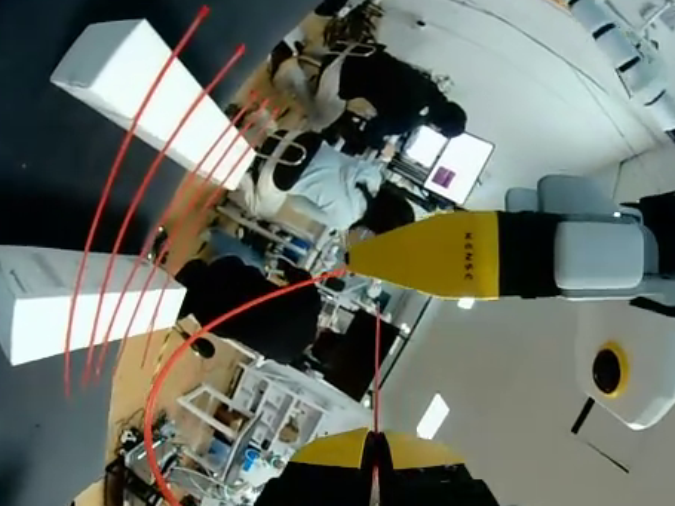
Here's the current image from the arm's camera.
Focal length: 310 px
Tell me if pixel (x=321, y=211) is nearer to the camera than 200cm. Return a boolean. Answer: true
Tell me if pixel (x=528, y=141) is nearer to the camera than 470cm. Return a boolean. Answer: true
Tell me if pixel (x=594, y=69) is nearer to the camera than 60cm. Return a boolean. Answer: false
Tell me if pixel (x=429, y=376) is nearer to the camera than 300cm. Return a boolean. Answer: false
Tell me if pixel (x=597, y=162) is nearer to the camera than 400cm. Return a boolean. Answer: true
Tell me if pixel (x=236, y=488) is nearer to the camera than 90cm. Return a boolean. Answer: false
